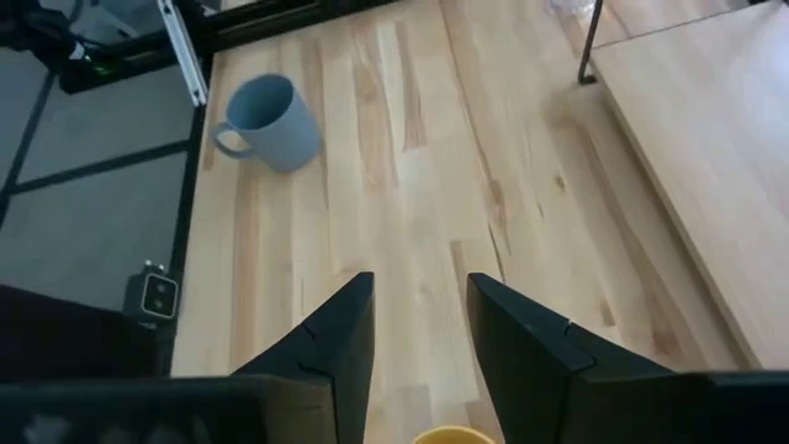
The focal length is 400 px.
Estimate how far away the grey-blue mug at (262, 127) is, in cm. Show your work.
True span ≈ 10.8 cm
Endpoints: (240, 88), (286, 169)
Apparent span = √((286 - 240)² + (169 - 88)²) = 93 px
Distance = focal length · true span / apparent span = 400 · 10.8 / 93 = 46.5 cm
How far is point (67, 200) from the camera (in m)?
1.428
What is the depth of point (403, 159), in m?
0.487
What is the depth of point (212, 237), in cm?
49.6
